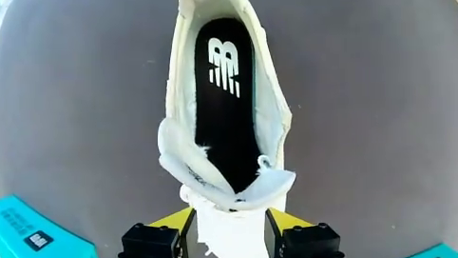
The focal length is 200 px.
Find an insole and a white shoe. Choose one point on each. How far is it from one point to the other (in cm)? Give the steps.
Insole: at (224, 44), depth ~ 18.1 cm
White shoe: at (221, 132), depth ~ 19.6 cm
Difference across the image ~ 8.5 cm
Depth difference = 19.6 - 18.1 = 1.5 cm
Distance = sqrt(difference across the image**2 + depth difference**2) = sqrt(8.5**2 + 1.5**2) = 8.6 cm
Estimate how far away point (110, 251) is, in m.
0.257
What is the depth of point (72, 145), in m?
0.248
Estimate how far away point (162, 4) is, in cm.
22.5
